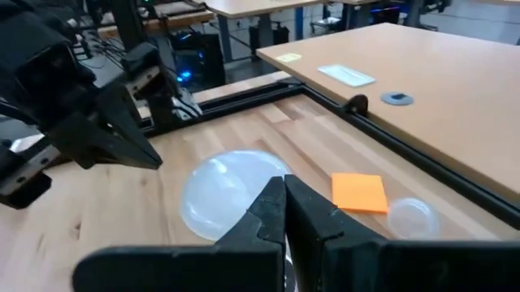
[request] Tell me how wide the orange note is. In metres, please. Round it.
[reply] 0.08
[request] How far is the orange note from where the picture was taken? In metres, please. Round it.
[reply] 0.40
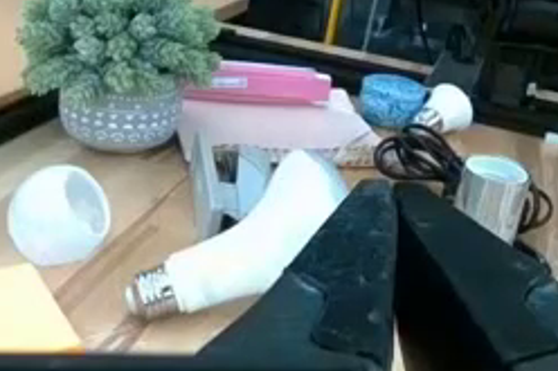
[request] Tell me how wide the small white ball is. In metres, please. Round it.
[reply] 0.06
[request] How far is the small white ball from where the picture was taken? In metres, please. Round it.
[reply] 0.41
